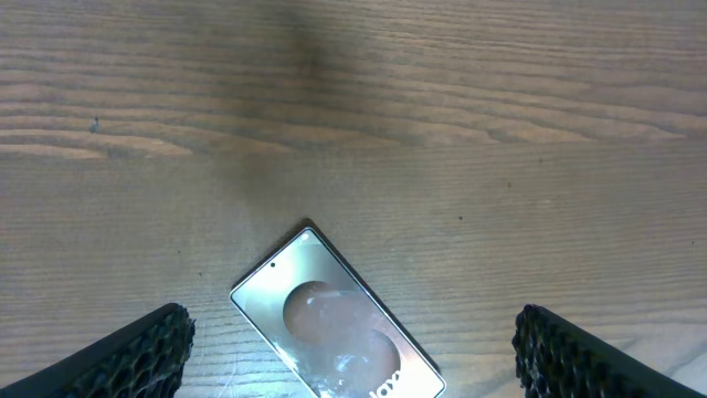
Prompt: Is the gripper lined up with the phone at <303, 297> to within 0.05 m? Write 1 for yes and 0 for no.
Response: 0

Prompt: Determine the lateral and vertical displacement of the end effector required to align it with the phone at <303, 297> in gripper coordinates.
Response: left 0.038 m; down 0.106 m

